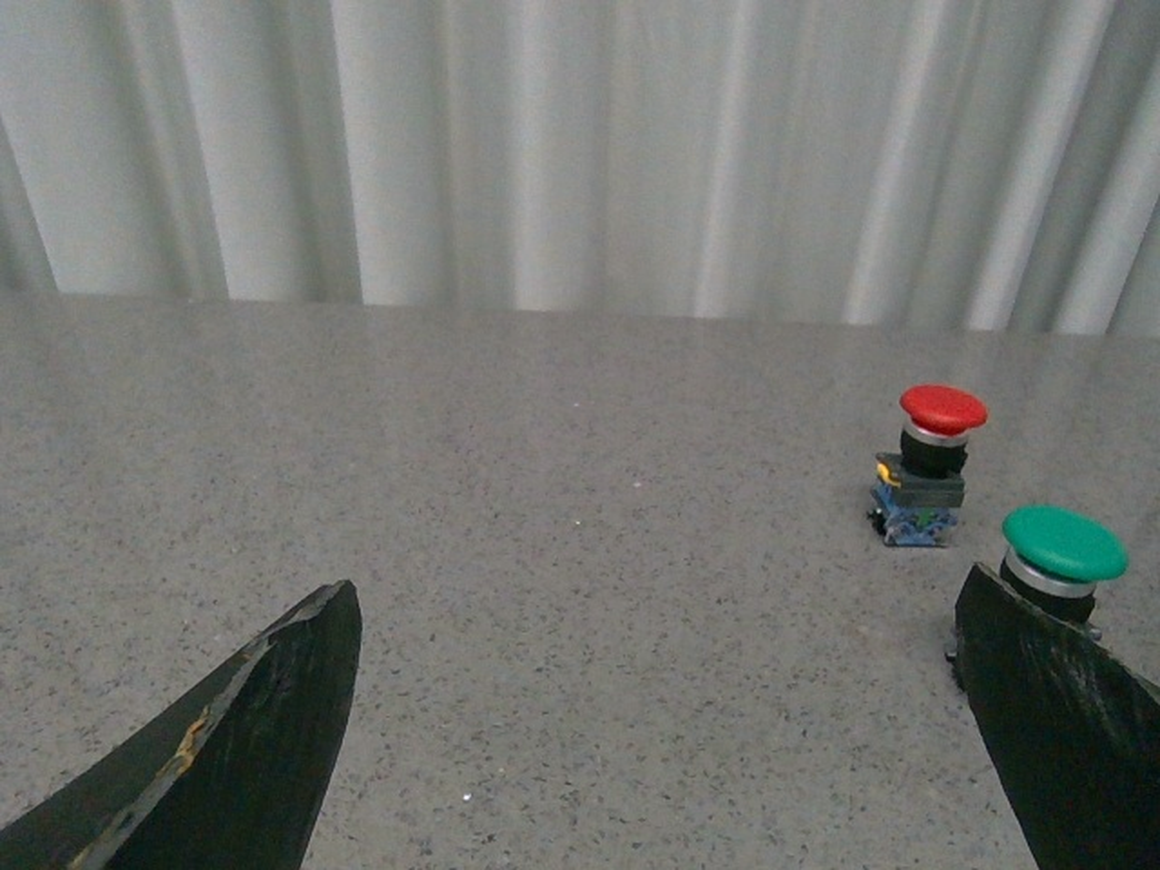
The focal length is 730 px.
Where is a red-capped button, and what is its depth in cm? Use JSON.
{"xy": [939, 408], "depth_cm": 33.4}
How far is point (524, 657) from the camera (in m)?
0.294
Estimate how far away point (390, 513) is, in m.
0.382
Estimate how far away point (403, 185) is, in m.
0.619
